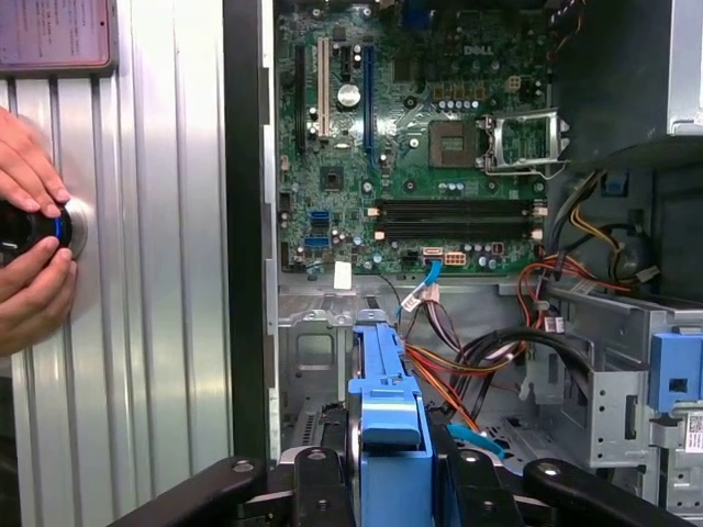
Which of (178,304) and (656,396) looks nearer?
(656,396)

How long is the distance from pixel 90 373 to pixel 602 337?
0.458 metres

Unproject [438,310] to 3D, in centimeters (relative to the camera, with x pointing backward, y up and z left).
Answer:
(-41.5, -4.0, -8.4)

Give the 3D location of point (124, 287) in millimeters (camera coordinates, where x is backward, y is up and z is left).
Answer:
(-423, -18, 222)

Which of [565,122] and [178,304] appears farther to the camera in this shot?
[178,304]

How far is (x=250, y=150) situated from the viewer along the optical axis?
0.795ft

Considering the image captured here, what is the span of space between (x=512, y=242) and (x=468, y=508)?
35.0cm

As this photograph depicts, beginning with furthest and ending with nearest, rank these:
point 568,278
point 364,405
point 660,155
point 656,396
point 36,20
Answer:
1. point 36,20
2. point 568,278
3. point 660,155
4. point 656,396
5. point 364,405

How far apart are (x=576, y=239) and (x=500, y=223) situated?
0.267 feet

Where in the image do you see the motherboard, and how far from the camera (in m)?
(385, 177), 0.398 m

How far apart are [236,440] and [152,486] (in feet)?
0.838

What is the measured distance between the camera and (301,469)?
0.102 meters

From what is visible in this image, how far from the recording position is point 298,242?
40.1 centimetres

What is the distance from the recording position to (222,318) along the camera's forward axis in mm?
423

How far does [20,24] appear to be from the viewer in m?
0.395

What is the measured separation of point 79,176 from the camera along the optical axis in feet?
1.358

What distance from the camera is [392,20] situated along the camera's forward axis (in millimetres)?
388

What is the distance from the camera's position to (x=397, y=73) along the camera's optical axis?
15.42 inches
